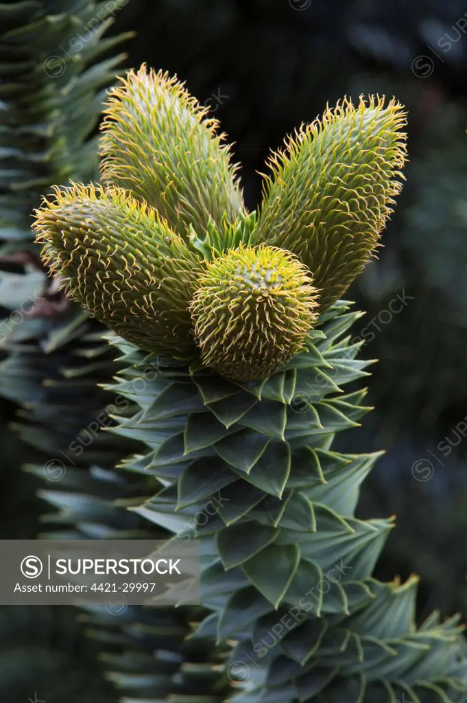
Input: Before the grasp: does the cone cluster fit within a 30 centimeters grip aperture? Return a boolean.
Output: true
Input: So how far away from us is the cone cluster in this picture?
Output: 58.1 centimeters
